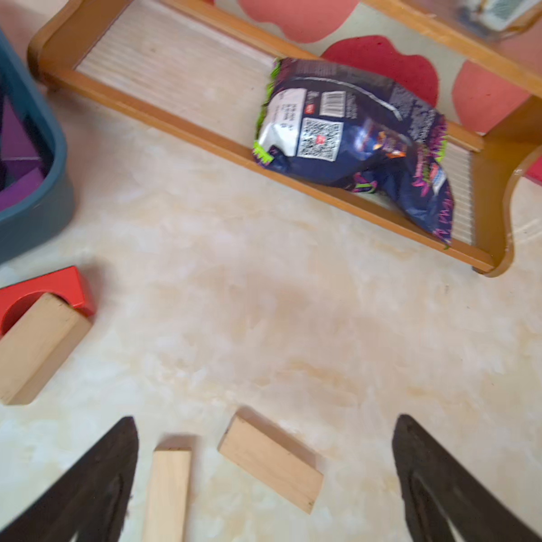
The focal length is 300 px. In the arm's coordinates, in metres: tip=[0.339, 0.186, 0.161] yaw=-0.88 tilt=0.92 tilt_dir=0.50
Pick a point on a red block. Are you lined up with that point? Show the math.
Red block: pixel (2, 306)
Where the gripper would land if lowered vertically: (213, 421)
Offset right in the image ≈ -0.142 m
Offset up in the image ≈ 0.062 m
Image right, in the arm's axes = (cos(yaw), sin(yaw)) = (cos(-0.88), sin(-0.88)) = (0.637, -0.771)
Image up, in the arm's axes = (-sin(yaw), cos(yaw)) = (0.771, 0.637)
Move = offset right × image right + offset up × image up = -0.142 × (0.637, -0.771) + 0.062 × (0.771, 0.637) = (-0.043, 0.149) m
Target = tip + move = (0.339, 0.186) + (-0.043, 0.149) = (0.296, 0.335) m
Length of the move = √((-0.043)² + 0.149²) = 0.155 m
Lined up (within 0.02 m)? 0.155 ≥ 0.02, so no
